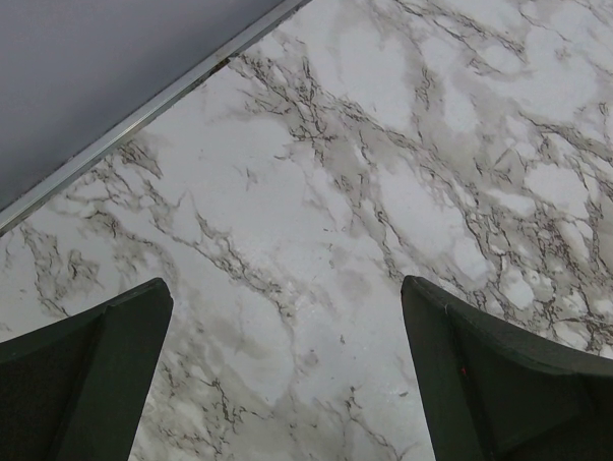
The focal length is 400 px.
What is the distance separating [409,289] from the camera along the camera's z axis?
143 mm

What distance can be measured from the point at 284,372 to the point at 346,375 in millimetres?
42

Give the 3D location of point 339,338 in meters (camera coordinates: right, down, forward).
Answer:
(0.023, 0.075, 0.277)

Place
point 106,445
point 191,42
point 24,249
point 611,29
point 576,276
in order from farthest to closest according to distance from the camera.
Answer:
point 611,29, point 191,42, point 576,276, point 24,249, point 106,445

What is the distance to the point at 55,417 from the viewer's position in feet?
0.26

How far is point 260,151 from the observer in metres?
0.31

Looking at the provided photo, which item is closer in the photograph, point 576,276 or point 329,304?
point 329,304

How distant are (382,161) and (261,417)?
0.21 meters

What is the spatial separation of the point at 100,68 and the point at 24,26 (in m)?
0.06

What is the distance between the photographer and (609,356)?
291mm

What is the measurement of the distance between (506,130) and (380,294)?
0.591 feet

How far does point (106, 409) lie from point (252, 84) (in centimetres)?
27.8

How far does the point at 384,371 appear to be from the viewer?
0.27 metres

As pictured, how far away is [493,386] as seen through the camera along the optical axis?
3.15 inches

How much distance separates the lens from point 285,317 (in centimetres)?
27.7

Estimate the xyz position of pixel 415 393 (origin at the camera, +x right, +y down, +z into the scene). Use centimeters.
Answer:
(7.5, 11.2, 27.1)

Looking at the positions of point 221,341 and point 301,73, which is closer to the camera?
point 221,341

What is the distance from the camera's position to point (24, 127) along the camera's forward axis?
0.888 ft

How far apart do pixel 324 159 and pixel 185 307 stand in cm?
15.1

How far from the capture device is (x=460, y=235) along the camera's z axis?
30.6 centimetres

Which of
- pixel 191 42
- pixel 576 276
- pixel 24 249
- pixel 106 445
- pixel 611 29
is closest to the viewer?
pixel 106 445

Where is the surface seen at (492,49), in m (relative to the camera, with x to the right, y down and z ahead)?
(0.167, -0.162, 0.357)

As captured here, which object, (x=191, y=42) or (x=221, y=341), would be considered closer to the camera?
(x=221, y=341)
